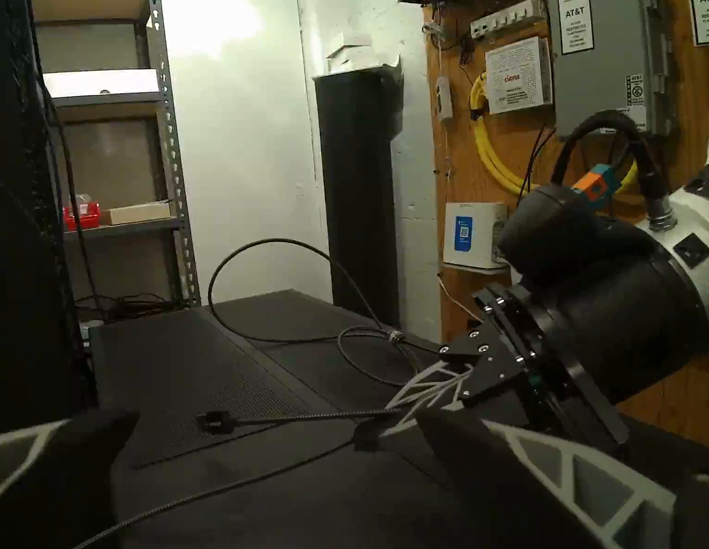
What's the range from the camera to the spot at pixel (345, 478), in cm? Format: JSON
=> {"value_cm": 26.5}
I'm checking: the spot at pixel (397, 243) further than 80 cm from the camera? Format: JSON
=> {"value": true}
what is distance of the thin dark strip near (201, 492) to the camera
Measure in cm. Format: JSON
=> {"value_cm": 24.9}
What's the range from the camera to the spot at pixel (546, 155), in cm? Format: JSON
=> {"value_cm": 124.2}
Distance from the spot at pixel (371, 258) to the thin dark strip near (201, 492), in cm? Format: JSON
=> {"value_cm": 158.3}
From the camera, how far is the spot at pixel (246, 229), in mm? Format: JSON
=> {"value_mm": 1797}
